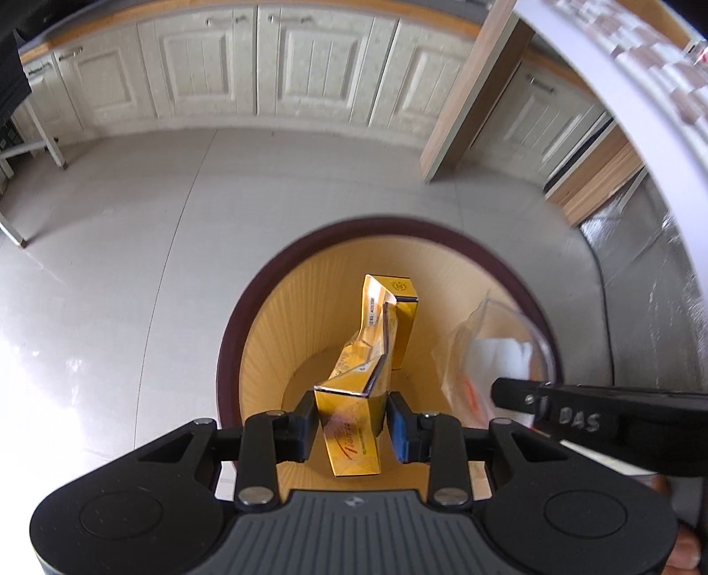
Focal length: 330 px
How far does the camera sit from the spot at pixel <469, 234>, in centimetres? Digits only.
89.7

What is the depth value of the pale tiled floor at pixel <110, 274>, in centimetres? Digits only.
67.8

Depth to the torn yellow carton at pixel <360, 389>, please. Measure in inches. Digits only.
4.8

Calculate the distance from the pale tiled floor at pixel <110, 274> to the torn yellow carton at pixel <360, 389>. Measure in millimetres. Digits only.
852

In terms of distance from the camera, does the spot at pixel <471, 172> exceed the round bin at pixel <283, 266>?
Yes.

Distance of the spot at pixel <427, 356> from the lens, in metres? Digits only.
0.410

